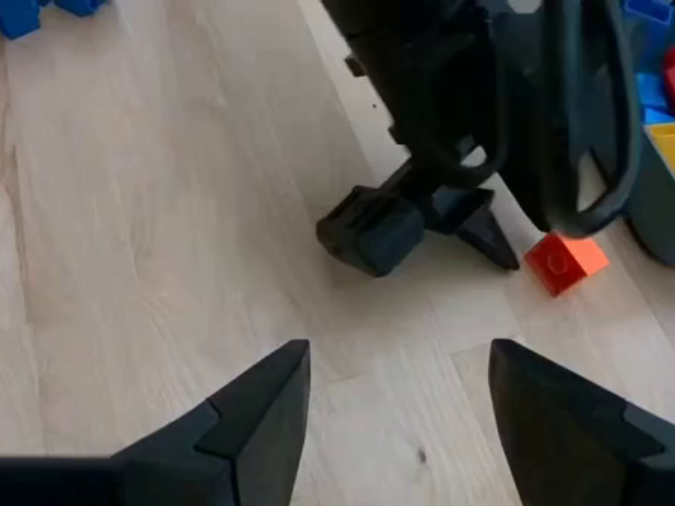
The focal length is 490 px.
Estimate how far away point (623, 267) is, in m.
0.309
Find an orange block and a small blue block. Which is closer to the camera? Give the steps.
Orange block: pixel (564, 258), depth ≈ 27.6 cm
Small blue block: pixel (650, 83), depth ≈ 34.5 cm
Comparison: 27.6 < 34.5
Closer to the camera: orange block
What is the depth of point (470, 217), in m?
0.262
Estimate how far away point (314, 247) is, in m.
0.266
